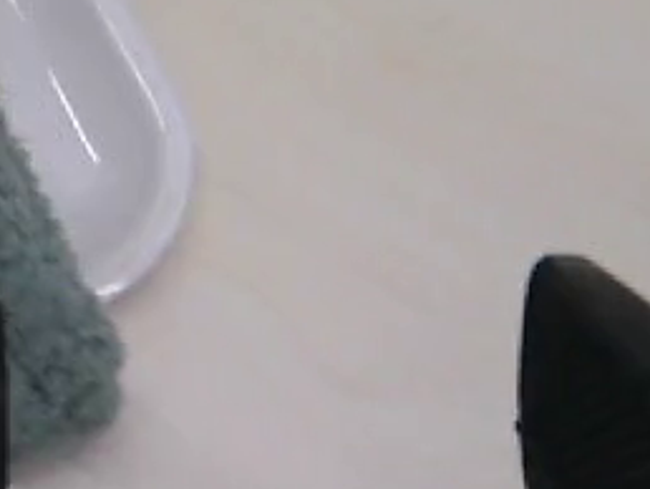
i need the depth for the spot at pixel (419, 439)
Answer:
249 mm.
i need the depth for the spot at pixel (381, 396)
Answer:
250 mm.
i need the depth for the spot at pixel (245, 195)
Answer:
254 mm.
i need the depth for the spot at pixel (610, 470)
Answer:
101 mm.
